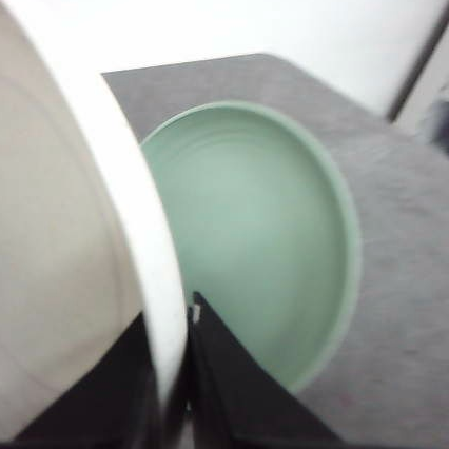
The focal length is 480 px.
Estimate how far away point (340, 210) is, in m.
0.30
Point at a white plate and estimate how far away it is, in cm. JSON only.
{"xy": [8, 216], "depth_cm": 17.0}
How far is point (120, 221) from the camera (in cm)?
8.5
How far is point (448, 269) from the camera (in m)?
0.53
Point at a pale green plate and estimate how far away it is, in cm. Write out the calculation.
Location: (261, 216)
Opposite edges: (226, 102), (307, 381)
Size in the image = √((307 - 226)² + (381 - 102)²) = 291 px
True size ≈ 18.5 cm
Depth = focal length · true size / size in the image = 480 · 18.5 / 291 = 30.5 cm
